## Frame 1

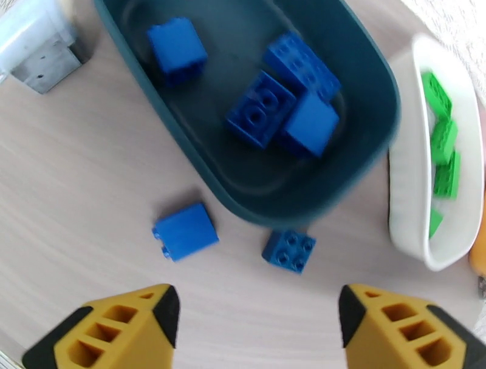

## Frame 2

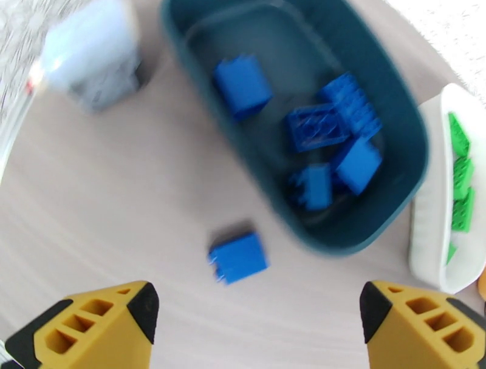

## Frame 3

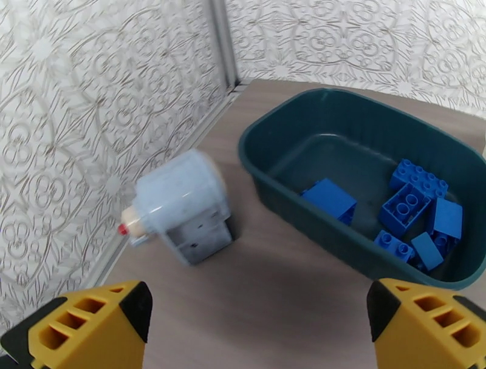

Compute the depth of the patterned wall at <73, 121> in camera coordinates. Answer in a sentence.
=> In camera coordinates, the patterned wall at <73, 121> has a depth of 22.9 cm.
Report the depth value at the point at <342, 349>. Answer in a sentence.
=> In this image, the depth of the point at <342, 349> is roughly 15.1 cm.
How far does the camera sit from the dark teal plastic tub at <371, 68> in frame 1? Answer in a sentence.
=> The distance from the camera to the dark teal plastic tub at <371, 68> in frame 1 comes out to 17.3 cm.
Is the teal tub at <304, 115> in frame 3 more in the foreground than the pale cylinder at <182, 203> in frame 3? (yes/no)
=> No
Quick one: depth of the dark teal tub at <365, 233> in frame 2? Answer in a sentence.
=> As far as I can tell, the dark teal tub at <365, 233> in frame 2 is 17.2 cm from the camera.
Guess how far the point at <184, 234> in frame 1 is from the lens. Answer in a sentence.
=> Relative to the camera, the point at <184, 234> in frame 1 sits at a depth of 17.3 cm.
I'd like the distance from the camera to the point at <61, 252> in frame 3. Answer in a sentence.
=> The point at <61, 252> in frame 3 has a depth from the camera of 23.4 cm.
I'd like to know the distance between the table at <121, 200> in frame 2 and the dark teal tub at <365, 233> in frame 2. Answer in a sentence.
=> The direct distance between the table at <121, 200> in frame 2 and the dark teal tub at <365, 233> in frame 2 works out to 18.9 cm.
